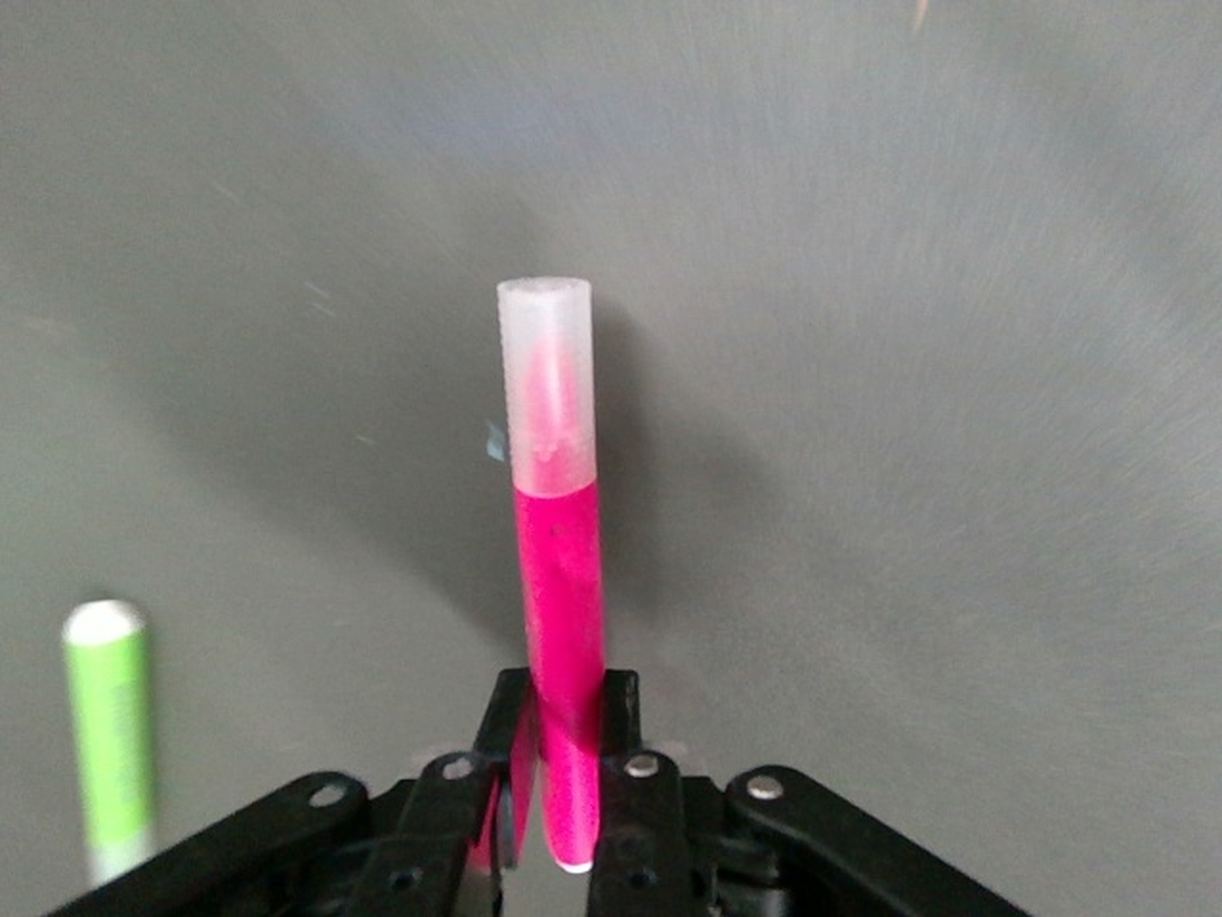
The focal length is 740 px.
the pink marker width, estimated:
1.4 cm.
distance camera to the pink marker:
11.7 cm.
